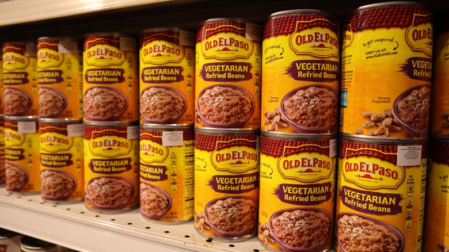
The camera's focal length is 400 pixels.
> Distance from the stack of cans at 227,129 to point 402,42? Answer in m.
Around 0.171 metres.
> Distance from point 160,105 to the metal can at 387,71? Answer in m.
Around 0.222 metres.
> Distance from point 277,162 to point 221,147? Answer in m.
Around 0.058 metres.
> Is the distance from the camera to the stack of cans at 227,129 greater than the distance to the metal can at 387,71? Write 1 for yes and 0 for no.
1
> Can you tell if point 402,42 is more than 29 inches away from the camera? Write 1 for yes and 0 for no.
0
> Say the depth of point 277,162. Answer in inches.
Maybe 14.4 inches.
